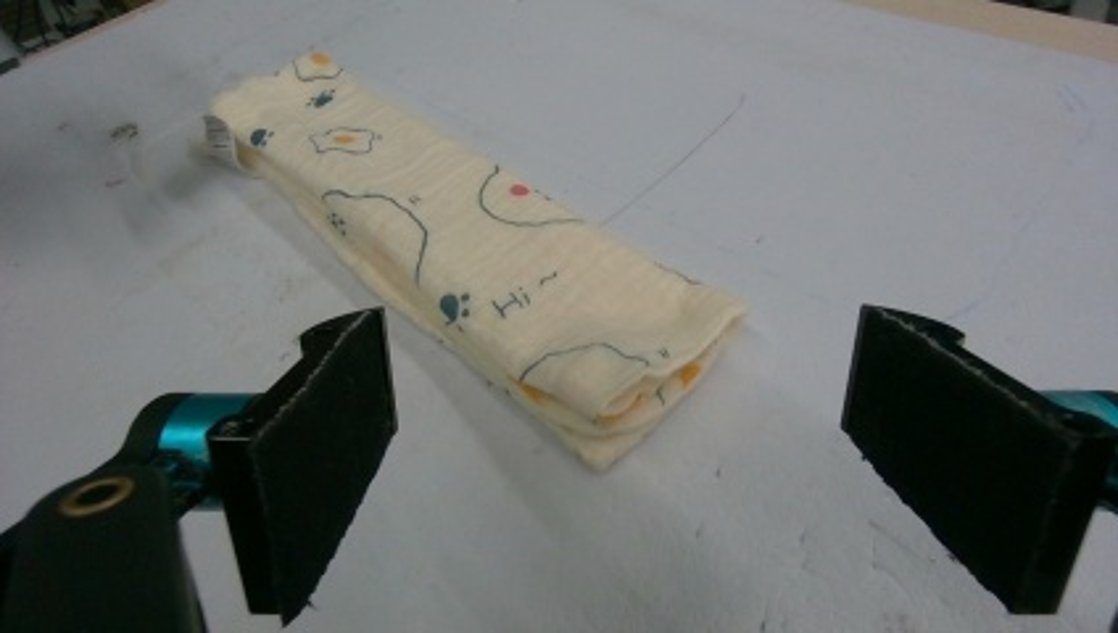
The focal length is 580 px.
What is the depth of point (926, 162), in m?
0.24
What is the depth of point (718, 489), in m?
0.17
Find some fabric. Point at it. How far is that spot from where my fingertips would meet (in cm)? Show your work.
Where the fingertips would meet: at (603, 349), depth ≈ 11.2 cm
Fabric: at (584, 325), depth ≈ 18.0 cm
Ahead = object depth − fingertip depth = 18.0 − 11.2 = 6.8 cm
Right of the fingertips ≈ -0.1 cm
Down from the fingertips ≈ -0.3 cm
Total distance = √(ahead² + right² + down²) = √(6.8² + (-0.1)² + (-0.3)²) = 6.8 cm
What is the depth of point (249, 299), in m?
0.24
